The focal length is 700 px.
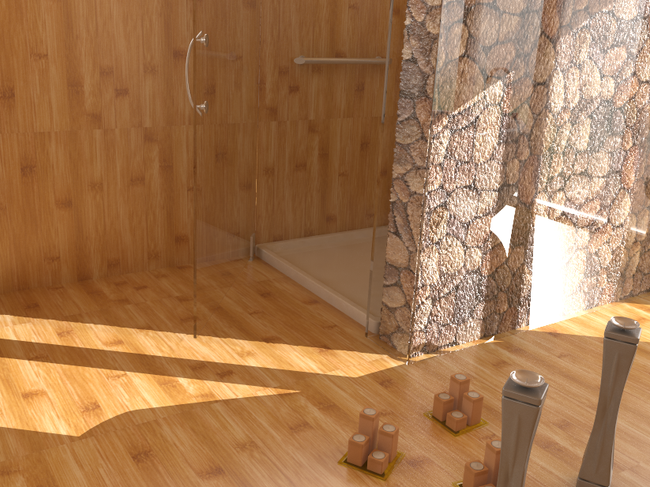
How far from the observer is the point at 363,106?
3577 millimetres

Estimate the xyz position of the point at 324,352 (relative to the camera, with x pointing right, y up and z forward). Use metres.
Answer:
(0.00, -0.39, 2.52)

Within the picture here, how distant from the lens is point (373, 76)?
140 inches

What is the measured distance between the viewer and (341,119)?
3.53m

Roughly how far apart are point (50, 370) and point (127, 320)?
1.41 feet

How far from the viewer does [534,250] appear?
8.76 ft

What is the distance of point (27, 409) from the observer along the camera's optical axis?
207cm

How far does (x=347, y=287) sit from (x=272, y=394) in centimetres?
93

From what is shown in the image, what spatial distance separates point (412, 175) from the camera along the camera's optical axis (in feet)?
7.56

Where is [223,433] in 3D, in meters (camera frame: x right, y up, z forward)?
(-0.29, -0.54, 2.01)

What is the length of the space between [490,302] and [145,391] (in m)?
1.27

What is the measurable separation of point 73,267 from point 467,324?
5.44ft

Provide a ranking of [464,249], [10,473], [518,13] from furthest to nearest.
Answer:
[464,249] → [518,13] → [10,473]

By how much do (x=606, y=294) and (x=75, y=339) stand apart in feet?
7.12

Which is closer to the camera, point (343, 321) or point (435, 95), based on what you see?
point (435, 95)

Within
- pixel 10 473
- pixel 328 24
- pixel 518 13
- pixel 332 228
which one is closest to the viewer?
pixel 10 473

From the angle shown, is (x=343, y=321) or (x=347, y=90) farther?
(x=347, y=90)

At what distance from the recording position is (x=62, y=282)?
2.98m

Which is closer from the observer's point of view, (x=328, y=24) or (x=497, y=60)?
(x=497, y=60)

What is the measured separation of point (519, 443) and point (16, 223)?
218cm

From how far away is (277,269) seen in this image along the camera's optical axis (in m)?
3.29

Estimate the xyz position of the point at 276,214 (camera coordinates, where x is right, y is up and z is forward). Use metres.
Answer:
(-0.24, 0.15, 3.48)

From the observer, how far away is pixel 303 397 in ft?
7.30
